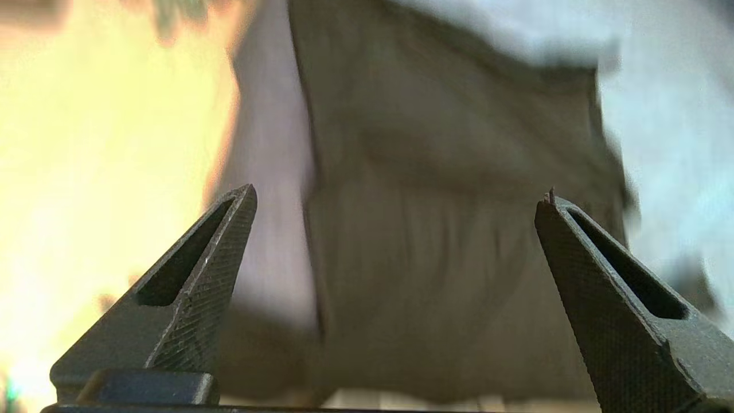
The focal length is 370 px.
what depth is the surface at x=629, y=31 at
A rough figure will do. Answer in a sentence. The image puts the surface at x=629, y=31 at a depth of 66cm.
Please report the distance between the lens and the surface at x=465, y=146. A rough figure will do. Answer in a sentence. The range from the camera to the surface at x=465, y=146 is 46cm.
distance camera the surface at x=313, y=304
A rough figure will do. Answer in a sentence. The distance between the camera and the surface at x=313, y=304 comes out to 37cm.
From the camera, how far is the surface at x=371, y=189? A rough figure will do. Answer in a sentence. The surface at x=371, y=189 has a depth from the camera of 40cm.
